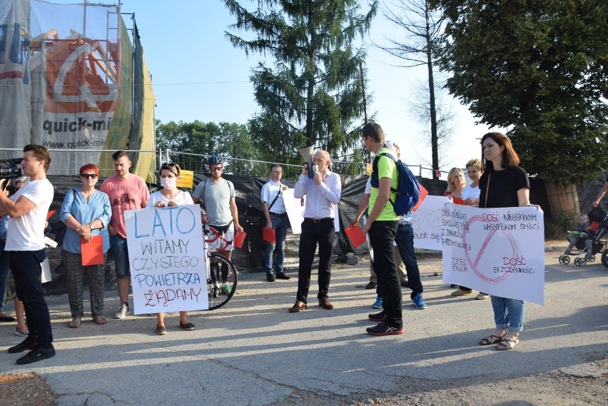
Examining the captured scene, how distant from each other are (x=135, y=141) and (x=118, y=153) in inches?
279

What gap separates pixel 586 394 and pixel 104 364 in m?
3.75

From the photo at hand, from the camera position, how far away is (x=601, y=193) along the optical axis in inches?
324

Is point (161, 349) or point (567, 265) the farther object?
point (567, 265)

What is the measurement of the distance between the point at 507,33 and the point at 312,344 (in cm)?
1374

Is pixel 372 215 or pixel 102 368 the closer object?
pixel 102 368

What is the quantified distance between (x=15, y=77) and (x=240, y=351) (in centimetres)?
1021

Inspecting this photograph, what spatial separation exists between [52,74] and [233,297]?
8.26 metres

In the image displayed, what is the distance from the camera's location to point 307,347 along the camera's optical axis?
4.69 m

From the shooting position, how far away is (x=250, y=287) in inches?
313

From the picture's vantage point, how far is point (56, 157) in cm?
1093

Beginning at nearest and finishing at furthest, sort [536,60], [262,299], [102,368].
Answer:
[102,368]
[262,299]
[536,60]

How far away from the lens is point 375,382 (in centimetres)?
374

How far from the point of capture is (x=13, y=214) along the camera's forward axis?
4.29 metres

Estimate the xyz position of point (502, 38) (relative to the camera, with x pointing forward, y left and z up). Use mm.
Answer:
(15062, -6002, 4957)

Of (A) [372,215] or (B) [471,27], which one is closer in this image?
(A) [372,215]

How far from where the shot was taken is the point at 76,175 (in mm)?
7887

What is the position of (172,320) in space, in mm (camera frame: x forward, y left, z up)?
(5883, 1553, -1389)

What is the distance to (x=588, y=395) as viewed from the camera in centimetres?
348

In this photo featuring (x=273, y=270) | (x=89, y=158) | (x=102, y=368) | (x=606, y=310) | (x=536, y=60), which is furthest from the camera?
(x=536, y=60)

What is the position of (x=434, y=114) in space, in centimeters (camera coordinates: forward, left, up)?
(2406, -628, 427)

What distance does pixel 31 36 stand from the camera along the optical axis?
11930 millimetres

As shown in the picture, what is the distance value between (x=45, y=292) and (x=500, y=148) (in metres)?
6.61
